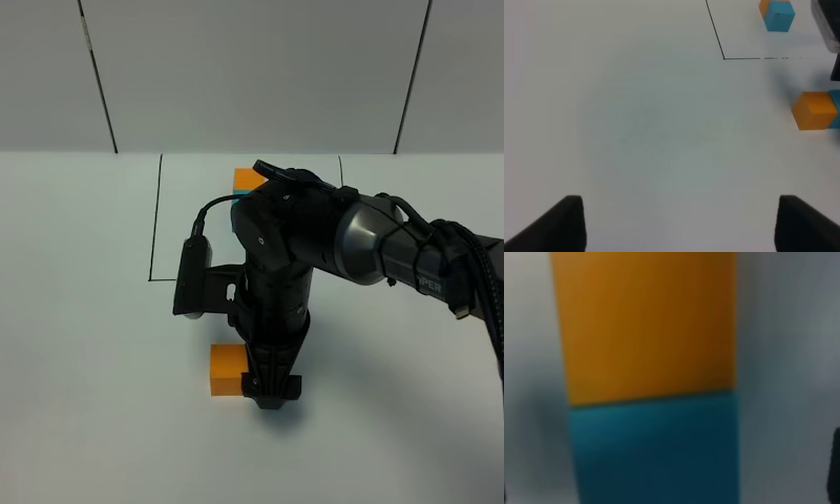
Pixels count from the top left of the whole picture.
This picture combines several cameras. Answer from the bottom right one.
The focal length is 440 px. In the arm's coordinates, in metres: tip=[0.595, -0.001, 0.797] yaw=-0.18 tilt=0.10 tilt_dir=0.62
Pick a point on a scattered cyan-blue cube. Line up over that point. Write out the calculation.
Scattered cyan-blue cube: at (653, 454)
Going straight down, the gripper lands at: (656, 452)
Gap right in the picture: about -0.001 m
Gap up in the picture: about -0.001 m
Picture right, in the arm's axes = (cos(yaw), sin(yaw)) = (cos(-0.18), sin(-0.18)) = (0.984, -0.179)
Picture up, in the arm's axes = (-sin(yaw), cos(yaw)) = (0.179, 0.984)
Move = gap right * picture right + gap up * picture up = -0.001 * (0.984, -0.179) + (-0.001) * (0.179, 0.984) = (-0.001, -0.001) m
Target = tip + move = (0.595, -0.001) + (-0.001, -0.001) = (0.594, -0.002) m
Length of the move = sqrt((-0.001)^2 + (-0.001)^2) = 0.001 m
Lined up to begin with (within 0.02 m)? 0.001 < 0.02, so yes
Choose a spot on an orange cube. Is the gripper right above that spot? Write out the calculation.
Orange cube: at (642, 305)
Going straight down, the gripper lands at: (656, 452)
Gap right in the picture: about -0.003 m
Gap up in the picture: about 0.039 m
Picture right, in the arm's axes = (cos(yaw), sin(yaw)) = (cos(-0.18), sin(-0.18)) = (0.984, -0.179)
Picture up, in the arm's axes = (-sin(yaw), cos(yaw)) = (0.179, 0.984)
Move = gap right * picture right + gap up * picture up = -0.003 * (0.984, -0.179) + 0.039 * (0.179, 0.984) = (0.004, 0.039) m
Target = tip + move = (0.595, -0.001) + (0.004, 0.039) = (0.599, 0.038) m
Length of the move = sqrt(0.004^2 + 0.039^2) = 0.039 m
Lined up (within 0.02 m)? 0.039 >= 0.02, so no
